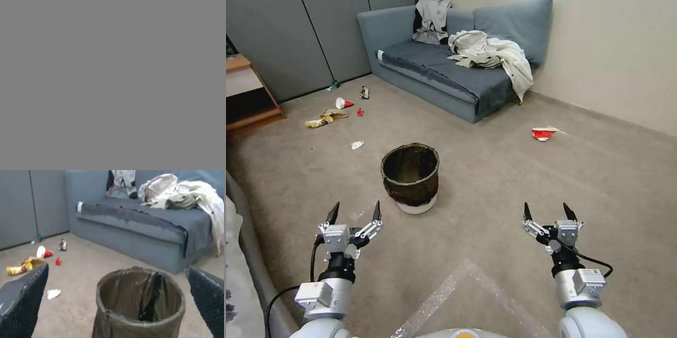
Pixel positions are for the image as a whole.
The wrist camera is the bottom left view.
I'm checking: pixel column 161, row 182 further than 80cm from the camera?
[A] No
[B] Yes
B
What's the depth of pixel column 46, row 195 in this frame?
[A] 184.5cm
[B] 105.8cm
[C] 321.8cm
A
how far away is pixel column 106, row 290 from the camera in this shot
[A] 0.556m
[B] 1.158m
A
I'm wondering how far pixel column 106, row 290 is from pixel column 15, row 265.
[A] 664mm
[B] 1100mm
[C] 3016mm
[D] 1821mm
B
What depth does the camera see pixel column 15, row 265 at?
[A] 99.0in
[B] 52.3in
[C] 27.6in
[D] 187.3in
B
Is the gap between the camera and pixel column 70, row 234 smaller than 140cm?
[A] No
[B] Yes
A
